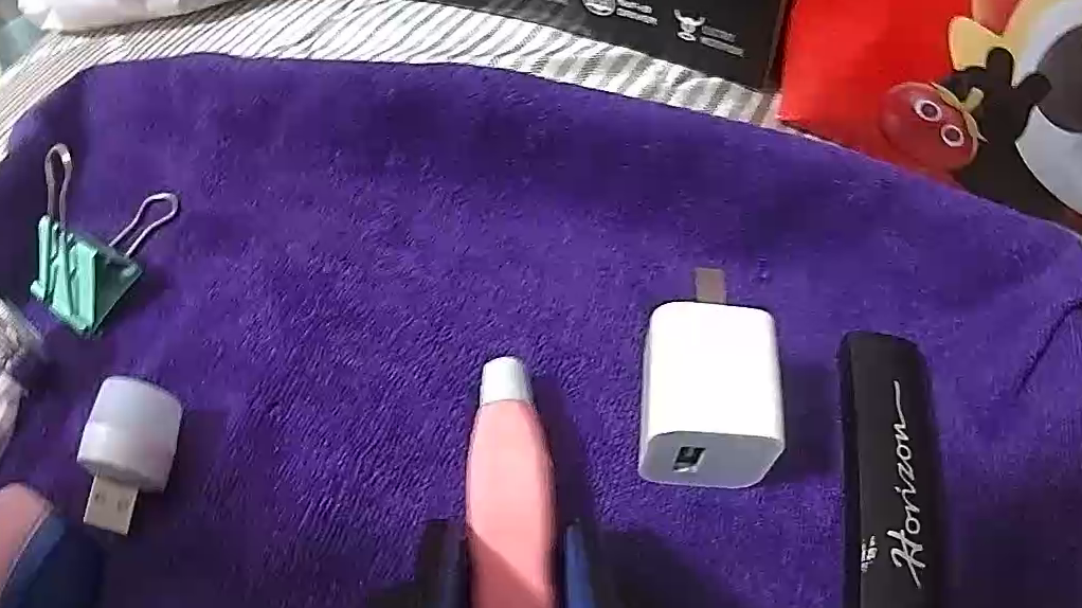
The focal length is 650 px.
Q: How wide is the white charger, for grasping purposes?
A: 2.6cm
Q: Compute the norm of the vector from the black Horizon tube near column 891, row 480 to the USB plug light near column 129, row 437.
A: 16.4cm
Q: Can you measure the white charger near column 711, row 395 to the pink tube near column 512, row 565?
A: 4.8cm
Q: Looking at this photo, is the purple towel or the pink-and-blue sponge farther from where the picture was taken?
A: the purple towel
